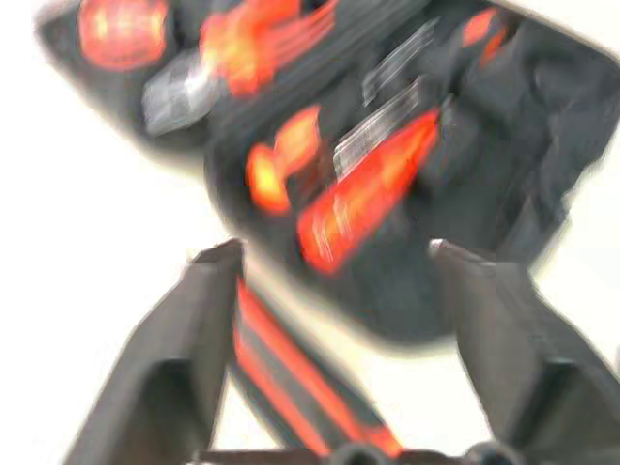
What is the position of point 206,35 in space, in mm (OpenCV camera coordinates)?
(-58, -110, 212)

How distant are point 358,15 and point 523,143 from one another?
12.3 cm

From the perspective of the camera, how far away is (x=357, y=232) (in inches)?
6.62

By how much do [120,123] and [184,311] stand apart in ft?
0.471

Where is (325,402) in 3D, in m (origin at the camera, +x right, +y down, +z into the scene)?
(0.006, 0.061, 0.138)

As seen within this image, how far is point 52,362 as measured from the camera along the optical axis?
0.150 meters

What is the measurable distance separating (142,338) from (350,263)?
0.109 meters

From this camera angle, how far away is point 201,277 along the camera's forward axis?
0.258 ft

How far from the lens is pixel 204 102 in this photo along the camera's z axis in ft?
0.620

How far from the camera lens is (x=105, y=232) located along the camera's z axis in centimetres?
17.6

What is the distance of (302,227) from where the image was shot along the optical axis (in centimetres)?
16.3

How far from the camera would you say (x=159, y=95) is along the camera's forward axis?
0.189 meters

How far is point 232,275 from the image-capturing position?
3.41 inches

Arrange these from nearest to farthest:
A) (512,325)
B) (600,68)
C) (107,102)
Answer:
(512,325)
(107,102)
(600,68)

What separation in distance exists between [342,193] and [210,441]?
0.396 ft

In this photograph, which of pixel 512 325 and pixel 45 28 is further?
pixel 45 28

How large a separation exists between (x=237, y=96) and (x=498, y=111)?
0.487ft

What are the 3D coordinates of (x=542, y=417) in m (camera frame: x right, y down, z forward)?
(0.040, 0.032, 0.065)

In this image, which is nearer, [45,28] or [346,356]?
[346,356]

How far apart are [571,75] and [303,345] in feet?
0.772

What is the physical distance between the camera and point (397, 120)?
20.0cm

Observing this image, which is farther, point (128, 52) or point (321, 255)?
point (128, 52)

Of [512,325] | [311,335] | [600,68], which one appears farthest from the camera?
[600,68]
